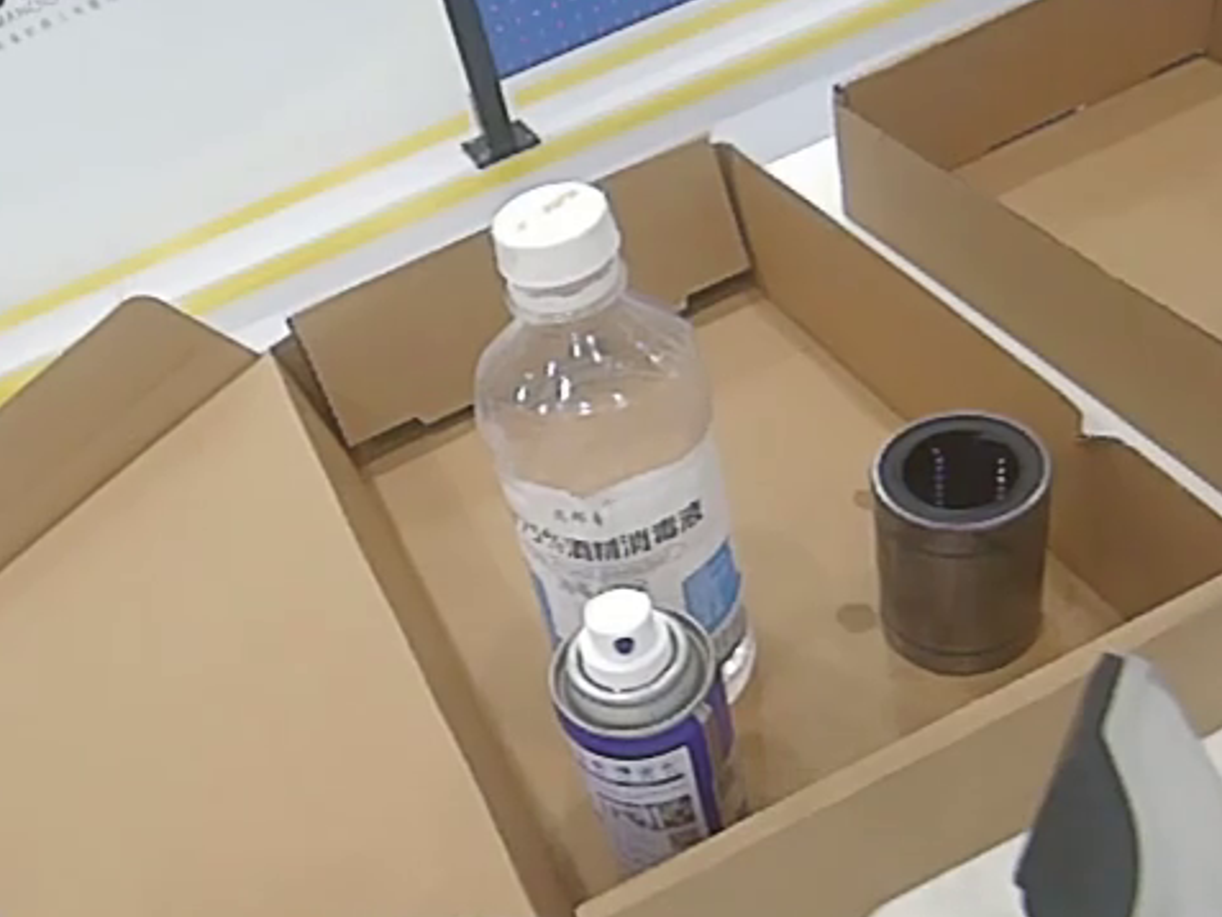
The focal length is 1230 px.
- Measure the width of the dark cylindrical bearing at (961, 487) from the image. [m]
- That'd be about 0.047 metres.
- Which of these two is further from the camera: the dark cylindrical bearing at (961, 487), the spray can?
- The dark cylindrical bearing is further.
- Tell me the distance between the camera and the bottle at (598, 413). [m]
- Around 0.320 metres.
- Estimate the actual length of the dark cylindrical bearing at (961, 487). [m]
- close to 0.081 metres
